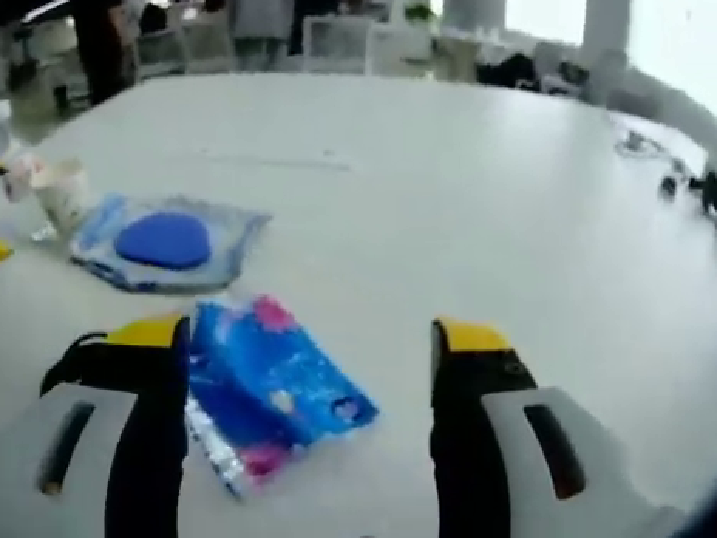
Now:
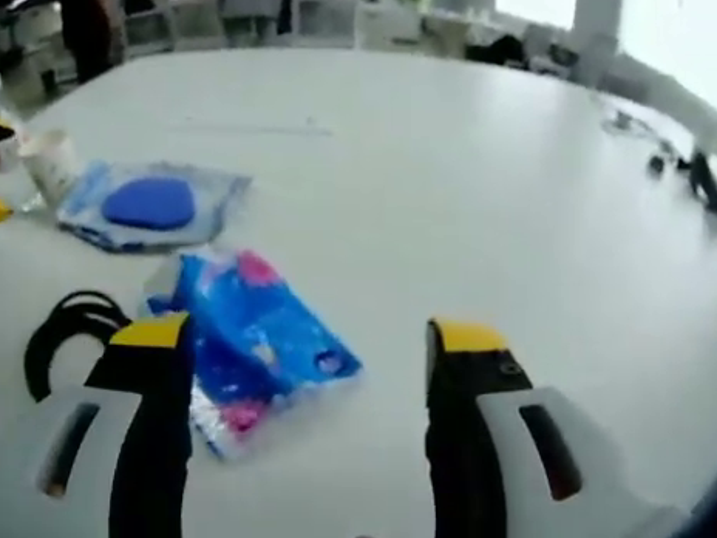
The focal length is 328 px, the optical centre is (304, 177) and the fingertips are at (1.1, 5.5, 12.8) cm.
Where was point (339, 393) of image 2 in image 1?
[358, 441]
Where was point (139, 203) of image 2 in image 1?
[154, 240]
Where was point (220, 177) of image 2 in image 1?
[236, 213]
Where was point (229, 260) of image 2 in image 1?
[246, 306]
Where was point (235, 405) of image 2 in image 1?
[254, 450]
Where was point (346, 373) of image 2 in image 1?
[364, 419]
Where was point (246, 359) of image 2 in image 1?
[265, 408]
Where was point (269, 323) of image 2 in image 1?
[286, 370]
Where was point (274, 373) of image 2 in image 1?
[293, 422]
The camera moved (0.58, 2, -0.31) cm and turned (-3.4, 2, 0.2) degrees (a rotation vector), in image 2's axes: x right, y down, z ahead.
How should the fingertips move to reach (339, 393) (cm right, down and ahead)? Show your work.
Match in image 1: (358, 441)
Lens distortion: too large to triangulate
Depth by eye ~ 16.8 cm
Right of the camera ~ 2.1 cm
Down from the camera ~ 13.2 cm
From the fingertips = (right, down, depth) - fingertips = (2.1, 13.2, 16.8) - (1.1, 5.5, 12.8) = (1.0, 7.7, 4.0) cm
Between the fingers? no
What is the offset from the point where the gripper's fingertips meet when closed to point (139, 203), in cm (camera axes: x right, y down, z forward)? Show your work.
Match in image 1: (154, 240)
Lens distortion: too large to triangulate
Depth by eye ~ 30.6 cm
Right of the camera ~ -16.9 cm
Down from the camera ~ 2.6 cm
From the fingertips = (right, down, depth) - fingertips = (-16.9, 2.6, 30.6) - (1.1, 5.5, 12.8) = (-18.0, -2.9, 17.8) cm
Between the fingers? no
